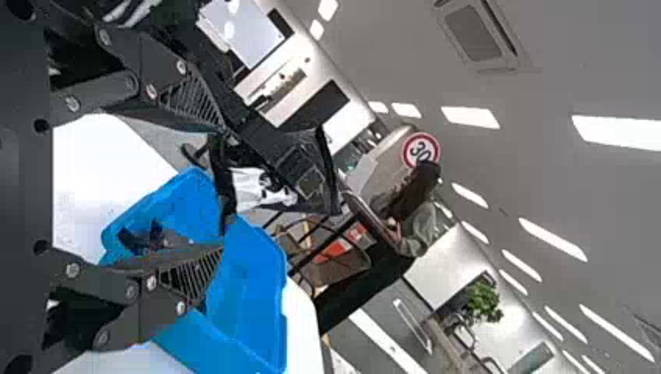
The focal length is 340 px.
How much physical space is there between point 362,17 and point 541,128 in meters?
2.912

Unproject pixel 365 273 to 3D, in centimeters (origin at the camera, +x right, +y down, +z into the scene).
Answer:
(18.2, 54.0, 207.6)

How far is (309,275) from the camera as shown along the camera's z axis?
2080mm

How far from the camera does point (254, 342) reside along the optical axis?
436 millimetres

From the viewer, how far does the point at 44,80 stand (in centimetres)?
9.4

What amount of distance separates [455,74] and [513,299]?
22.391ft

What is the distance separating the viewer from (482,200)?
6160 millimetres

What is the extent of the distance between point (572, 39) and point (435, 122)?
320.9cm

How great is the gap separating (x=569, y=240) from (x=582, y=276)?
3.217ft

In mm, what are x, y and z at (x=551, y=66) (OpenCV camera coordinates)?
(1658, -920, 2586)

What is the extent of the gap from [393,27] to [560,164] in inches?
100.00

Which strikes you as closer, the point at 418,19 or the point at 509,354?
the point at 418,19

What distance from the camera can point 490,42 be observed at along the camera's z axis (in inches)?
113.53

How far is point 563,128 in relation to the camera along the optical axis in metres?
3.022

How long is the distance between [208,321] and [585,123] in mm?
3188

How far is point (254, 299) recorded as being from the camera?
535mm

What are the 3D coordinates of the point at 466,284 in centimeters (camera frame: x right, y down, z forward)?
(320.9, 242.6, 825.7)

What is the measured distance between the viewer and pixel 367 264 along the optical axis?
204.2 centimetres

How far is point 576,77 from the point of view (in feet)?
8.076

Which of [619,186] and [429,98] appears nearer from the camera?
[619,186]

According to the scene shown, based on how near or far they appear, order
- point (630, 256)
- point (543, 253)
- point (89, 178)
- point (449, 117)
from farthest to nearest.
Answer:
point (543, 253), point (449, 117), point (630, 256), point (89, 178)

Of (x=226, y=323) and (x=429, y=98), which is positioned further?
(x=429, y=98)

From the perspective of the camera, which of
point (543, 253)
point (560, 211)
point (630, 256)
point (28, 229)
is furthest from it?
point (543, 253)
